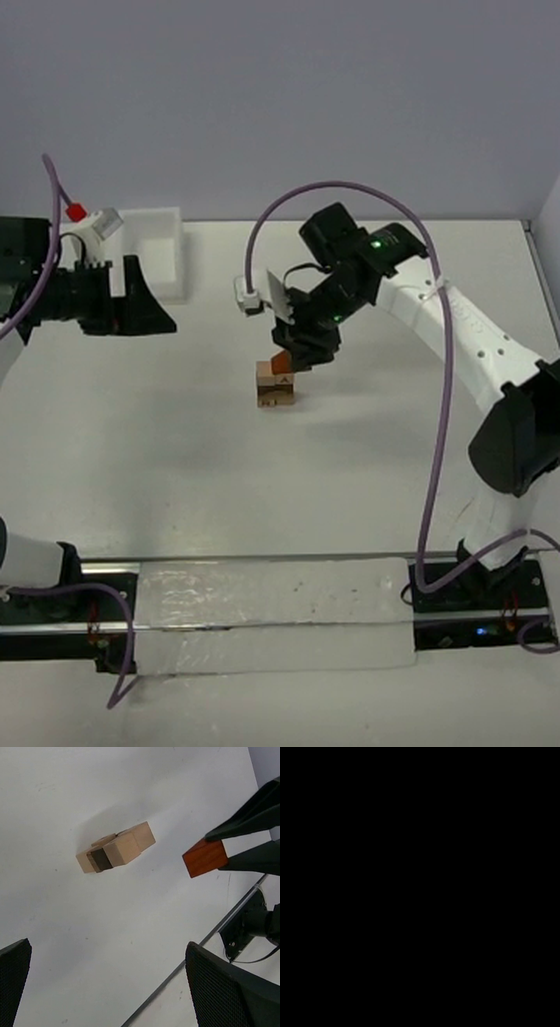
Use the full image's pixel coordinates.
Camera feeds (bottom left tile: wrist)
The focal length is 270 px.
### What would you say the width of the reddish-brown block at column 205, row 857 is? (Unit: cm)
4.2 cm

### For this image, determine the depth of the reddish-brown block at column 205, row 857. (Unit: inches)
11.0 in

